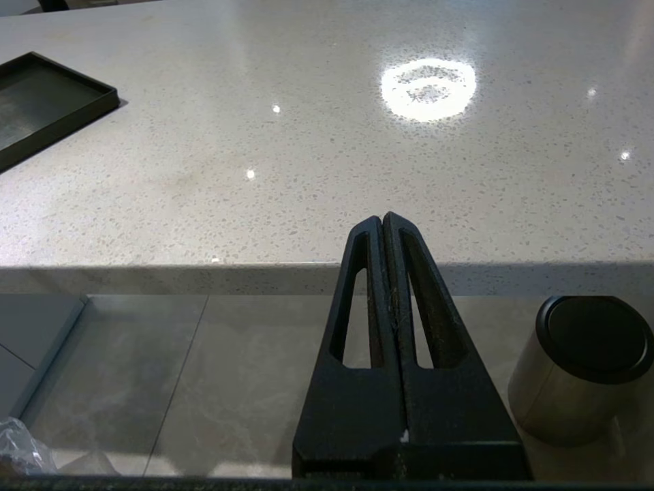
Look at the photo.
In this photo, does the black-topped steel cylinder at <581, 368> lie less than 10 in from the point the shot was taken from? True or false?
false
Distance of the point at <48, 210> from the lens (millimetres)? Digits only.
407
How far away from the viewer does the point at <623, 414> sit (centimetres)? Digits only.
91.6
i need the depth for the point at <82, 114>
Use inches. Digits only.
19.5
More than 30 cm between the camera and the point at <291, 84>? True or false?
true
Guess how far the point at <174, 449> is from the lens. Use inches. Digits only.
41.9
